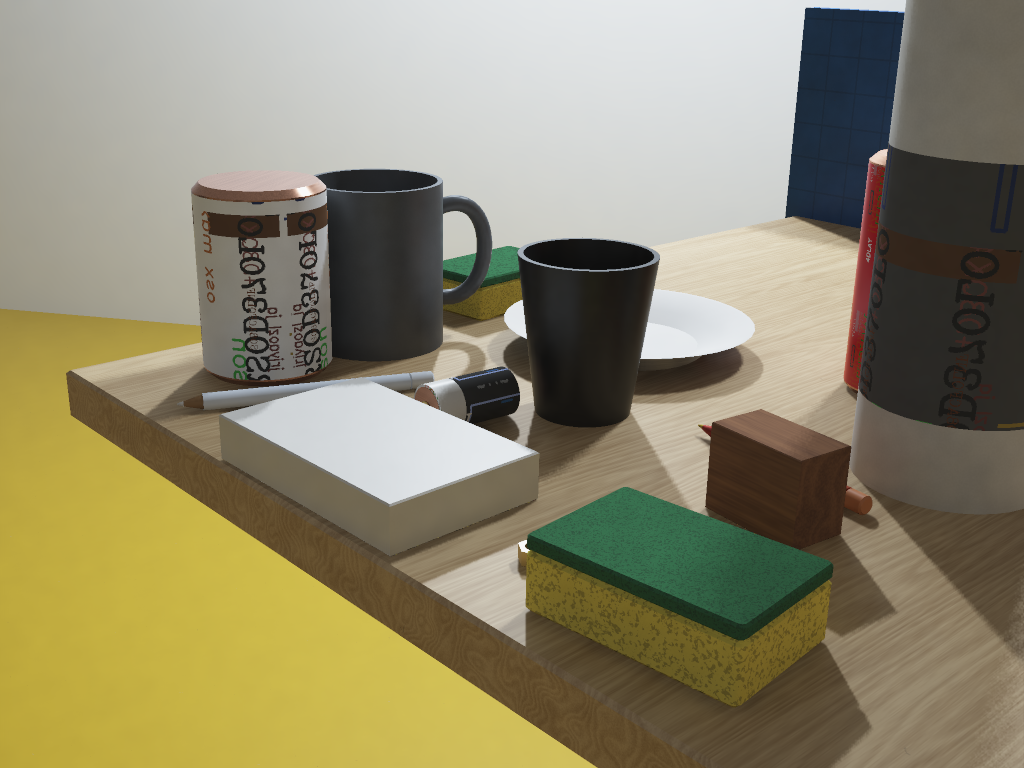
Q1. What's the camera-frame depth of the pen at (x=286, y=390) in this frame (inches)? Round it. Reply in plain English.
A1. The depth of the pen at (x=286, y=390) is 25 inches.

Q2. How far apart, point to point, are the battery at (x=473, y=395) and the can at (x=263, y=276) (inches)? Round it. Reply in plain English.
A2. Taking depth into account, the battery at (x=473, y=395) and the can at (x=263, y=276) are 5 inches apart.

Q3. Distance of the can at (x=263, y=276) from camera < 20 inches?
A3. No.

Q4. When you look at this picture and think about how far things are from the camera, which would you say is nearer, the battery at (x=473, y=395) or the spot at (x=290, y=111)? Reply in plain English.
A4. In the depth comparison of the battery at (x=473, y=395) and the spot at (x=290, y=111), the closer one is the battery at (x=473, y=395).

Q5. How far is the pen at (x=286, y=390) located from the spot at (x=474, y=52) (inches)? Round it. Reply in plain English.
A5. Going straight from the pen at (x=286, y=390) to the spot at (x=474, y=52) covers 99 inches.

